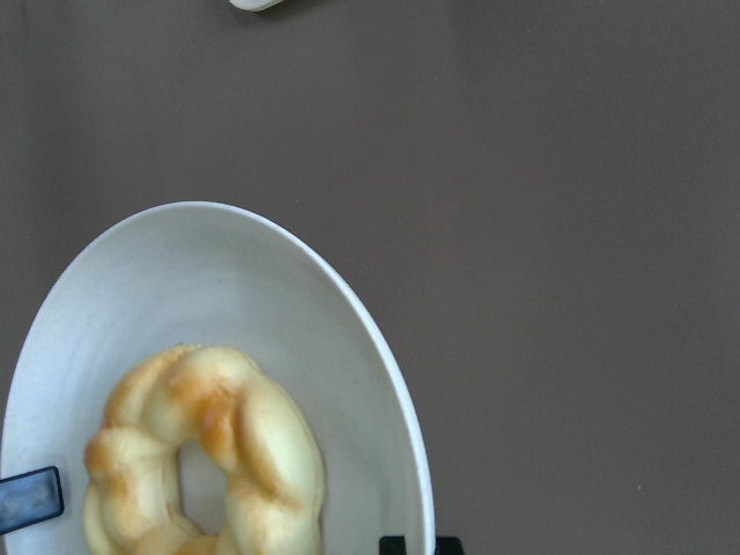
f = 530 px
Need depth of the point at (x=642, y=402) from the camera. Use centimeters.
I'd say 30.6 centimeters.
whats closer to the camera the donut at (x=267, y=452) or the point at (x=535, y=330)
It looks like the donut at (x=267, y=452) is nearer.
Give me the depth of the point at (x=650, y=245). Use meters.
Maybe 0.300 meters.
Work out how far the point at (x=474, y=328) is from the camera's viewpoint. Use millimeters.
Looks like 348 millimeters.
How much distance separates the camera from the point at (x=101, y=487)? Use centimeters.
Maybe 19.1 centimeters.
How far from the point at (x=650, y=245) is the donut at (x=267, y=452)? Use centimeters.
Roughly 24.3 centimeters in a straight line.
